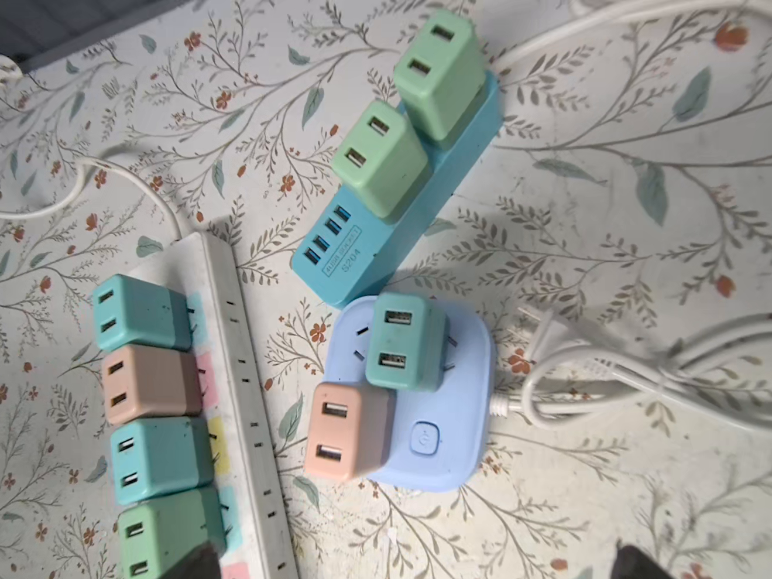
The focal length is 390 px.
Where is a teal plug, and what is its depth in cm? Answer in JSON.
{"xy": [411, 323], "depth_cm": 17.6}
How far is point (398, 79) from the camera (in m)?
0.19
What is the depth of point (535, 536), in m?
0.21
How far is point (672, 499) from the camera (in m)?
0.20
